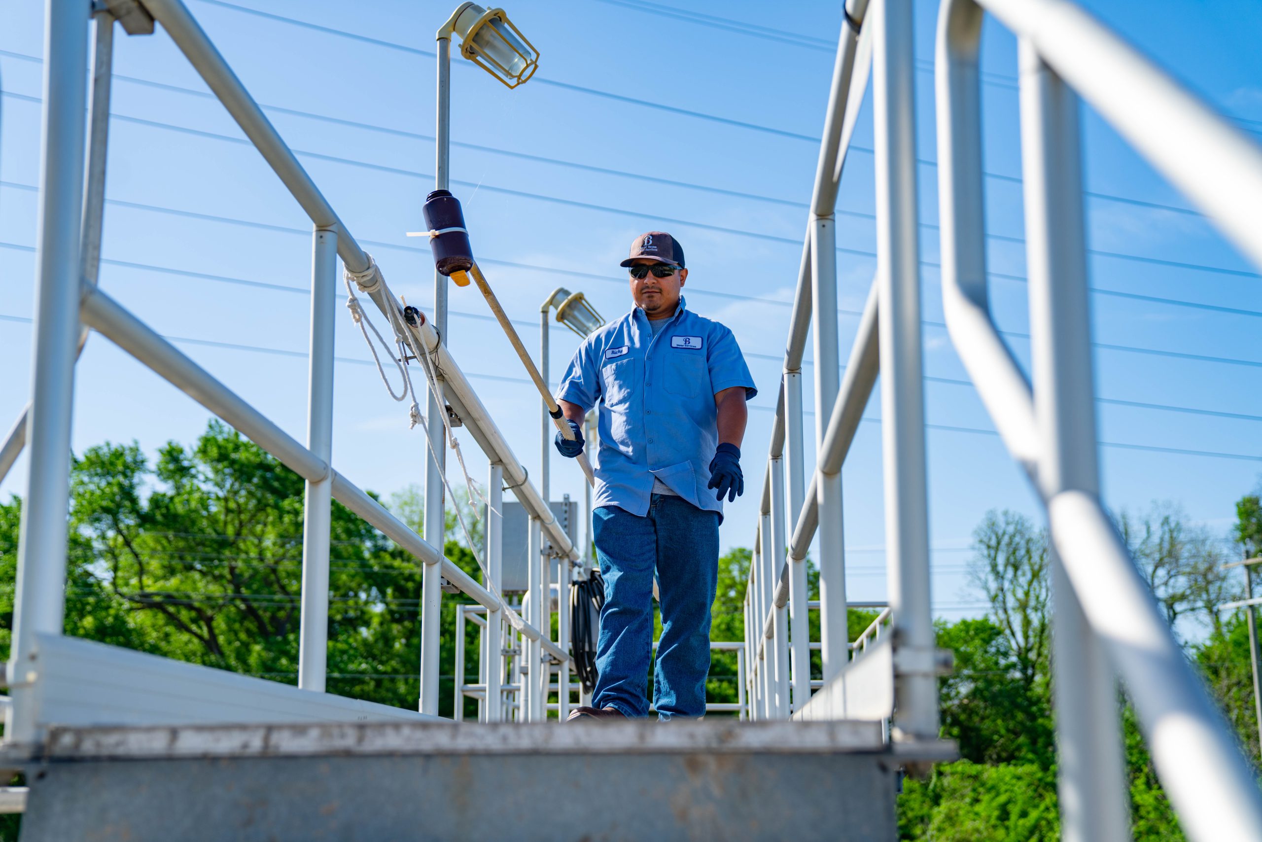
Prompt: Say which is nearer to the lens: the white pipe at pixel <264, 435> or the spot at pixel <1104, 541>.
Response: spot at pixel <1104, 541>

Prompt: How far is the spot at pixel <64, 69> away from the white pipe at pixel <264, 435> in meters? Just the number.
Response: 0.93

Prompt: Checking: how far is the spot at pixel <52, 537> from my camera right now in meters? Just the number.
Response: 3.36

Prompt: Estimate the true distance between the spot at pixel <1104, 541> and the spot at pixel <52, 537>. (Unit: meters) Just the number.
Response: 1.91

